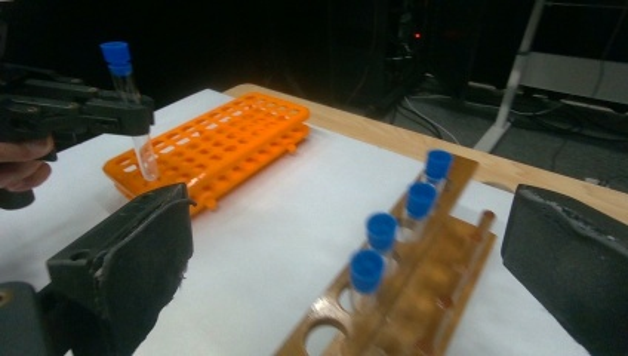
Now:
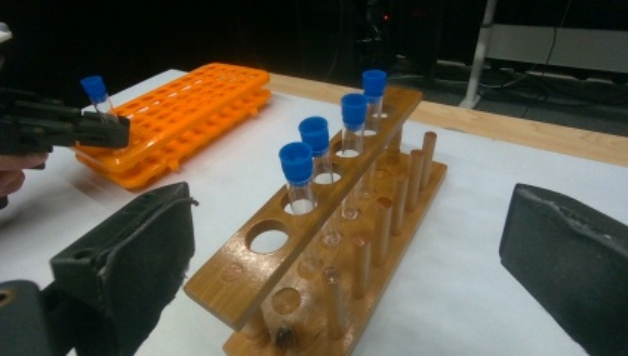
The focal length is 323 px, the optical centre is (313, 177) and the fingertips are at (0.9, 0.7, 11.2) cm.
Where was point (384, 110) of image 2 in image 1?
[444, 189]
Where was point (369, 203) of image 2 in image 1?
[424, 281]
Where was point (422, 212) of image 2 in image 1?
[471, 291]
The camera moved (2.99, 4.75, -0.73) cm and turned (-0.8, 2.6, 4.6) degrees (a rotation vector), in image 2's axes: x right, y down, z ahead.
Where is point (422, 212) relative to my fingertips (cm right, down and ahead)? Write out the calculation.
Match in image 1: (471, 291)
Lens distortion: small
Corrected for the turn = (471, 291) rotated by (0.8, -2.6, -4.6) degrees = (461, 272)
Disparity in y = 272 - 212 = 60 px
Pixels from centre = 272 - 177 = 95 px
Depth = (focal length * move down - pixels from centre * move ahead) / disparity = (323 * 4.75 - 95 * (-0.73)) / 60 = (1534.25 - (-69.35)) / 60 = 1603.6 / 60 = 26.7 cm
Right of the camera = (x - centre x) * depth / focal length = (422 - 313) * 26.7 / 323 = 9.0 cm
Down from the camera = (y - centre y) * depth / focal length = (212 - 177) * 26.7 / 323 = 2.9 cm
Offset = (right, down, depth) - fingertips = (9.0, 2.9, 26.7) - (0.9, 0.7, 11.2) = (8.1, 2.2, 15.5) cm
Would closing now pinch that exact spot? no
